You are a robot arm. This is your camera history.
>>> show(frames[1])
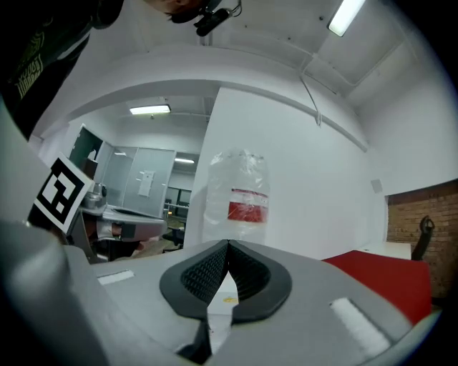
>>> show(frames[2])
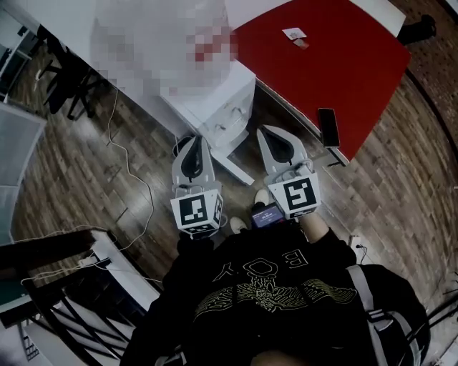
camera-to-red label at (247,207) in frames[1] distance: 12.8 inches
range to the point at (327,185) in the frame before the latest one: 28.0 inches
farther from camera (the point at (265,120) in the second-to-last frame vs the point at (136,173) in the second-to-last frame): the point at (136,173) in the second-to-last frame
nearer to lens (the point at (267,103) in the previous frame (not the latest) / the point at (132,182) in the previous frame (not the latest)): the point at (267,103) in the previous frame (not the latest)
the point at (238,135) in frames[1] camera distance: 27.2 inches
